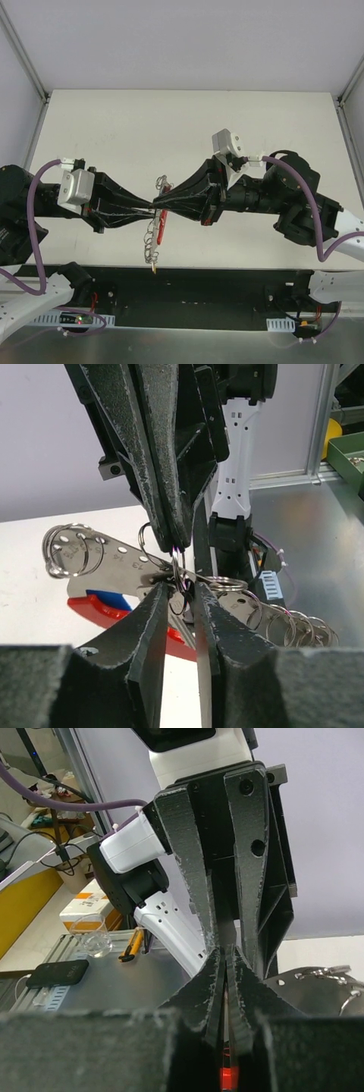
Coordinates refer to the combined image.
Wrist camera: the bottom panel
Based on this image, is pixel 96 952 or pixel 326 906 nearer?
pixel 326 906

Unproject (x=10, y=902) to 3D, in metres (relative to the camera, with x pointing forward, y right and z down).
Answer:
(2.461, -1.179, -0.050)

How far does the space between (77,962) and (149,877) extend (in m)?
0.431

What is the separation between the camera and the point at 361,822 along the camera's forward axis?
61.8 centimetres

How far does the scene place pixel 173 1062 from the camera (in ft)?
0.111

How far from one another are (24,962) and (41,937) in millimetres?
239

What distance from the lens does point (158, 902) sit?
1.823 feet

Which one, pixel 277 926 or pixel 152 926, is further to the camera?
pixel 152 926

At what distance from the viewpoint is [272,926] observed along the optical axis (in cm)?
21.3

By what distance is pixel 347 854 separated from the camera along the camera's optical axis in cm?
66.3

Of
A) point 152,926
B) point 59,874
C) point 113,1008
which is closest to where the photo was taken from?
point 152,926

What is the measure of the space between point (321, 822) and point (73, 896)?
2.486 meters

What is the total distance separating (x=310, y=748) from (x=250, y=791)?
0.487 meters

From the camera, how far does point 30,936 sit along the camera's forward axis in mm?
2494

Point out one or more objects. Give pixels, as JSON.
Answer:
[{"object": "strap", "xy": [227, 1078]}]

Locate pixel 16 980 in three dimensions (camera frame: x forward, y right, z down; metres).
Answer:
(2.175, -1.010, 0.439)

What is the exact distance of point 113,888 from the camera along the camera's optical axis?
0.540 m

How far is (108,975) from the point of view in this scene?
32.76 inches
